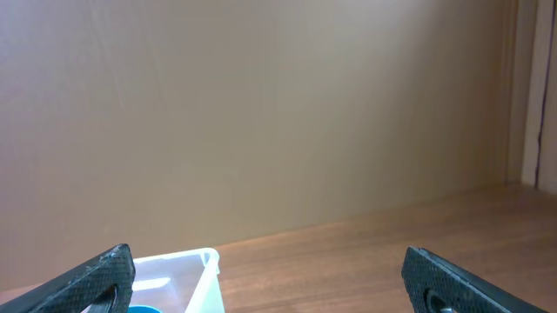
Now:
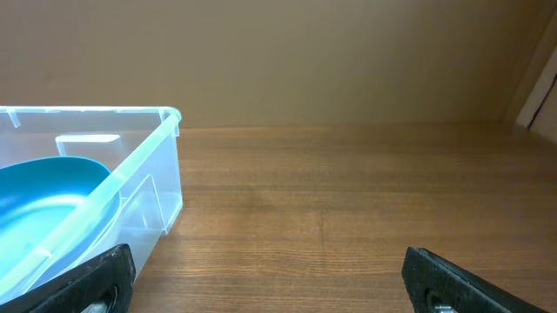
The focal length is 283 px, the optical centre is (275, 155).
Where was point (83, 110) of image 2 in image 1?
[138, 262]
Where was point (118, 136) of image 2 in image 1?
[169, 279]
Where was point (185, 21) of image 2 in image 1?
[208, 159]
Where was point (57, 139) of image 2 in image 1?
hidden
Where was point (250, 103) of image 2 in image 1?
[272, 213]
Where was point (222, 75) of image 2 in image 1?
[244, 195]
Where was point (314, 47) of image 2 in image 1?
[317, 157]
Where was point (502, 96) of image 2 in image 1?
[499, 162]
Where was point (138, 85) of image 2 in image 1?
[175, 216]
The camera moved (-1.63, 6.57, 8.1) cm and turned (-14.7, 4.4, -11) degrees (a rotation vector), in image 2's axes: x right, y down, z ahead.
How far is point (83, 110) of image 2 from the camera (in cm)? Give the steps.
In image 1: (138, 262)
Lens distortion: small
Corrected for the turn = (138, 262) rotated by (14.7, -4.4, 11) degrees = (107, 159)
Disparity in y = 159 - 110 = 49 px
Pixels from centre = 159 - 155 = 4 px
Depth = (focal length * move down - pixels from centre * move ahead) / disparity = (283 * 6.57 - 4 * 8.1) / 49 = (1859.31 - 32.4) / 49 = 1826.91 / 49 = 37.3 cm
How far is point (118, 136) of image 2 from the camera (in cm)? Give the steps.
In image 1: (169, 279)
Lens distortion: small
Corrected for the turn = (169, 279) rotated by (14.7, -4.4, 11) degrees = (137, 180)
Disparity in y = 180 - 136 = 44 px
Pixels from centre = 180 - 155 = 25 px
Depth = (focal length * move down - pixels from centre * move ahead) / disparity = (283 * 6.57 - 25 * 8.1) / 44 = (1859.31 - 202.5) / 44 = 1656.81 / 44 = 37.7 cm
